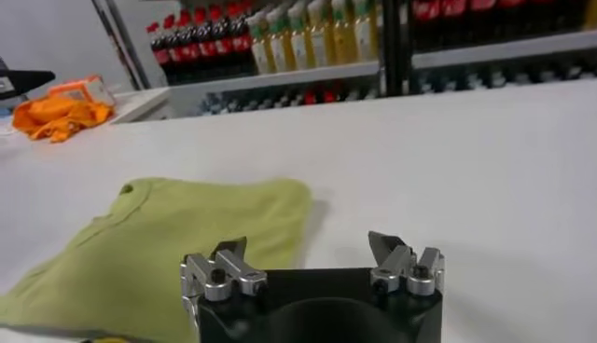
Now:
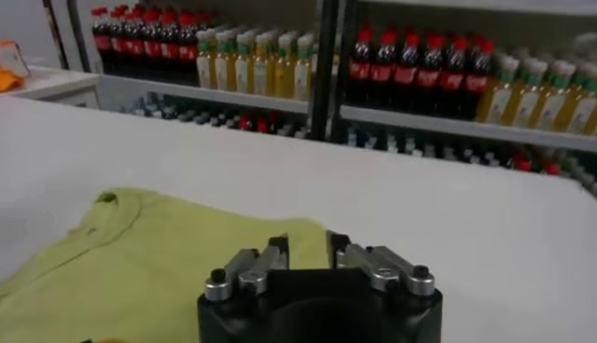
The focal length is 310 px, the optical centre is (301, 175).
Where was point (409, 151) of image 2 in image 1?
[499, 86]
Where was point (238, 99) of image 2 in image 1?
[299, 77]
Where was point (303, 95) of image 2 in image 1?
[369, 54]
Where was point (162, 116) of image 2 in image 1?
[228, 113]
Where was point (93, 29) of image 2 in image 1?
[152, 46]
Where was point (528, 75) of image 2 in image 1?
out of view
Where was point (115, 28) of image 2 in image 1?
[170, 39]
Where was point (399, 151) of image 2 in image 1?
[487, 89]
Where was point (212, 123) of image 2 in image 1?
[275, 108]
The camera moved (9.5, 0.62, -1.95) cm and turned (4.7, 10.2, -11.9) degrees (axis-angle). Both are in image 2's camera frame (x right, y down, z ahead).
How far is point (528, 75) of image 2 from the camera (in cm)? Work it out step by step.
Match in image 1: out of view, so can't triangulate
Depth ≈ 89.0 cm
